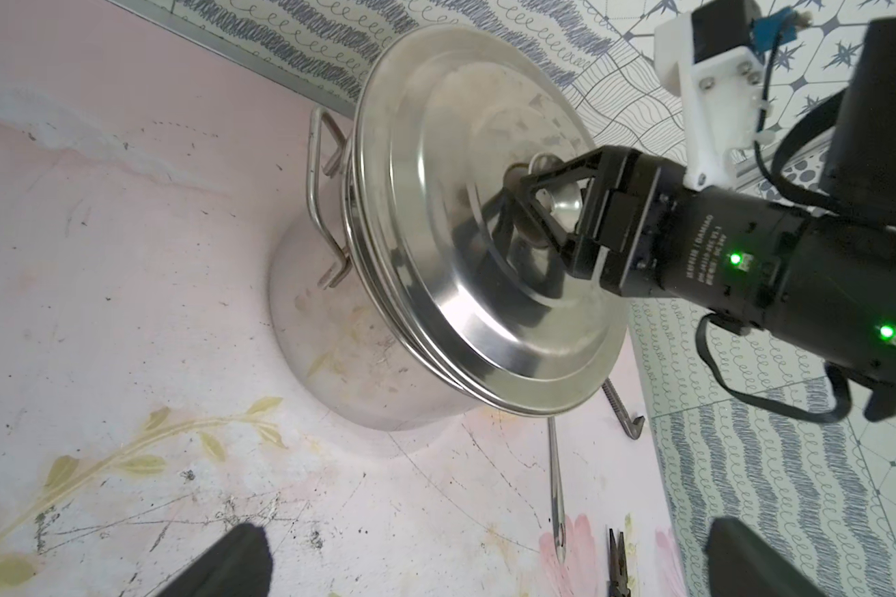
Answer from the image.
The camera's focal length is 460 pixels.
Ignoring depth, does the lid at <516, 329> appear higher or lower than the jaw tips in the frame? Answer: Higher
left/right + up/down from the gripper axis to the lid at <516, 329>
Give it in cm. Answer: Right 1.9 cm / down 6.8 cm
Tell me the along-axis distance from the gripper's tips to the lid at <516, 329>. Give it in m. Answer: 0.189 m
